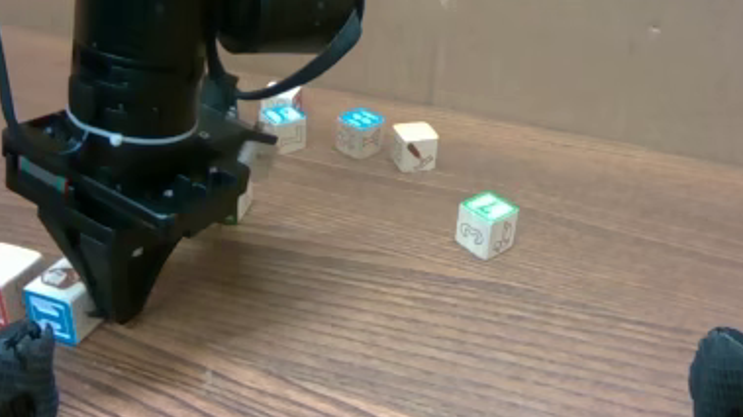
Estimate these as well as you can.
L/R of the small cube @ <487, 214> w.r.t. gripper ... right
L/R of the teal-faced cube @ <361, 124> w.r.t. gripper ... left
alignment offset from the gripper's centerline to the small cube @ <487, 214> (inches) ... right by 2.5; down by 6.2
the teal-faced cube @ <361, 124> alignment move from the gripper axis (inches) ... left by 1.0; down by 5.9
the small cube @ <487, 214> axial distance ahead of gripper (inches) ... 11.2
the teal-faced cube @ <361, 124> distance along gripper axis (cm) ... 41.4
